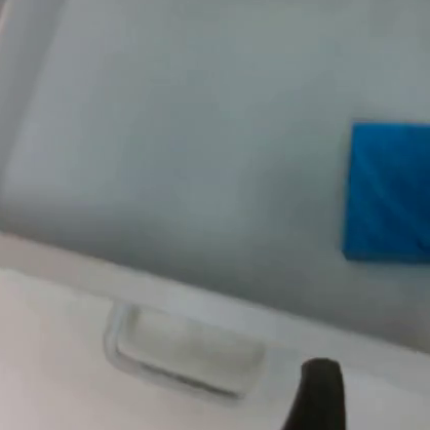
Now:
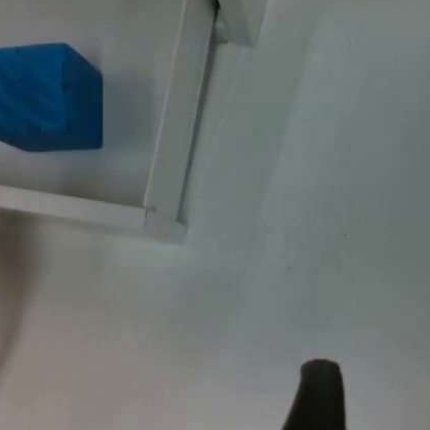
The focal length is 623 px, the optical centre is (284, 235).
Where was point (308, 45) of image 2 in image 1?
out of view
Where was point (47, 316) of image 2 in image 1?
out of view
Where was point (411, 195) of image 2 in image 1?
out of view
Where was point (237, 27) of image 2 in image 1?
out of view
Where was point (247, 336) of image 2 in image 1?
out of view
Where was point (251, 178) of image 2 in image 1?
out of view
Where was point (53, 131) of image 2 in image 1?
out of view
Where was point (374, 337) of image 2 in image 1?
out of view
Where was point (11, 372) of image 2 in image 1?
out of view
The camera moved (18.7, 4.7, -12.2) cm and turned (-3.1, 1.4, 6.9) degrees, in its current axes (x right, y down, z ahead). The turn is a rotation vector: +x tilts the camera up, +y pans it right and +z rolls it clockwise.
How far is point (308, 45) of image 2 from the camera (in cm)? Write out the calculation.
In image 1: out of view, so can't triangulate
Depth ≈ 41.6 cm
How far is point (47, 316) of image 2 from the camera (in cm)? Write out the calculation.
In image 1: out of view, so can't triangulate
Depth ≈ 38.7 cm
